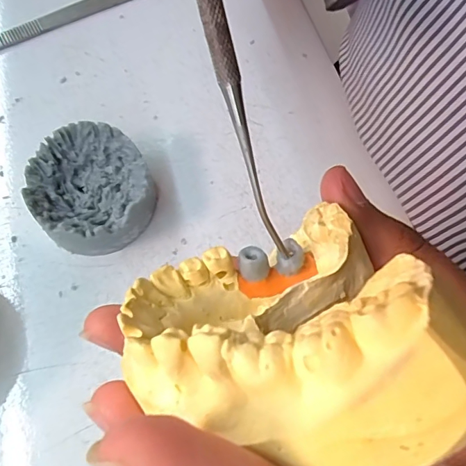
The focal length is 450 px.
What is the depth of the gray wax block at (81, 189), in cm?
19.5
